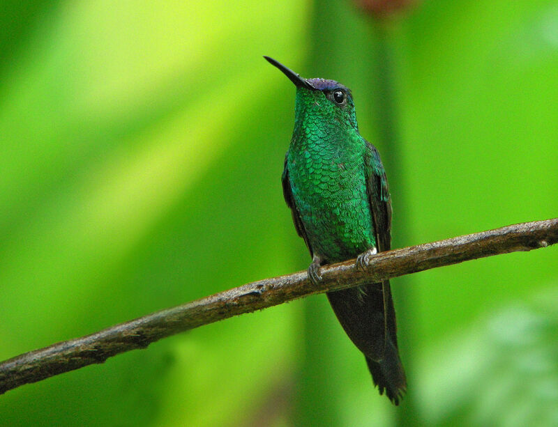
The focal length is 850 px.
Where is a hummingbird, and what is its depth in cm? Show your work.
Location: (344, 215)
Endpoints: (308, 79), (392, 402)
Apparent size = √((392 − 308)² + (402 − 79)²) = 334 px
Actual size ≈ 8.8 cm
Depth = focal length × actual size ÷ apparent size = 850 × 8.8 ÷ 334 = 22.4 cm
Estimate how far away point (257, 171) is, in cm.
22.9
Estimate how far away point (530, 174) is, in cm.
22.3
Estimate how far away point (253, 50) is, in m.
0.236
